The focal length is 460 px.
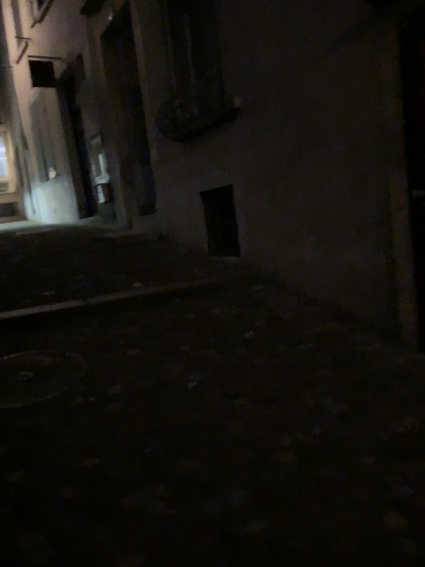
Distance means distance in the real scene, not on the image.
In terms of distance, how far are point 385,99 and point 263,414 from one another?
1996 mm

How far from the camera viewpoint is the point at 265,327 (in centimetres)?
332

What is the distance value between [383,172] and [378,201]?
0.61 feet

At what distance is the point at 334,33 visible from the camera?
3094 mm

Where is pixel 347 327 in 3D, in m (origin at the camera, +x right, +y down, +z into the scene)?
(0.96, 0.36, 3.26)

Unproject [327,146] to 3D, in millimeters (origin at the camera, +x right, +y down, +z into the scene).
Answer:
(833, -941, 3316)

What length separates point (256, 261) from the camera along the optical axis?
450cm

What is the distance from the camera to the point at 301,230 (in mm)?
3764

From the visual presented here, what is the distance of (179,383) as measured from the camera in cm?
259

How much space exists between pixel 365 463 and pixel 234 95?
3.47 m

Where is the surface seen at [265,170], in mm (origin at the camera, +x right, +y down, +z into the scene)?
(478, -943, 4082)

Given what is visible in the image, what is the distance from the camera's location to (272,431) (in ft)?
7.10

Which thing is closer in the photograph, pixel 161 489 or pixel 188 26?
pixel 161 489

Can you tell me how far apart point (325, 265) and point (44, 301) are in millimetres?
2304

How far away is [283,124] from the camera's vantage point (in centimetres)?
375

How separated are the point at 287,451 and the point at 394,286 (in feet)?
4.80

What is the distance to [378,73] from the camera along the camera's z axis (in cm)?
282

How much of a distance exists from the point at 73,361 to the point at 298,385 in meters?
1.36

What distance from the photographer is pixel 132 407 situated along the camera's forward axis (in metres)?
2.34
